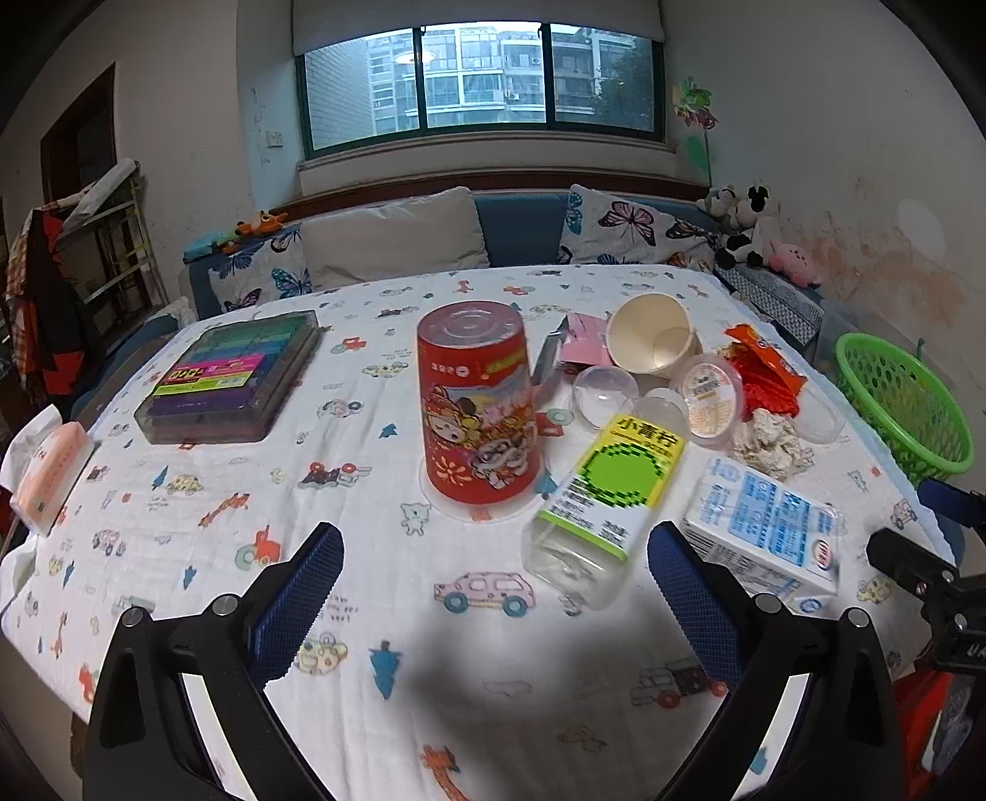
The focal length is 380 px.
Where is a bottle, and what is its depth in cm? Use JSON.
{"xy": [583, 540], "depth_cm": 16.8}
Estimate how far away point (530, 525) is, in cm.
18.1
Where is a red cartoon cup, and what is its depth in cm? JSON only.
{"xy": [477, 398], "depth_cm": 18.7}
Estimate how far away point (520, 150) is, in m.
1.57
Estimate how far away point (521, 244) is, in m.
1.22
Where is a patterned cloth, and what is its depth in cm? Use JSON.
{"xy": [556, 699], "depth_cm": 14.5}
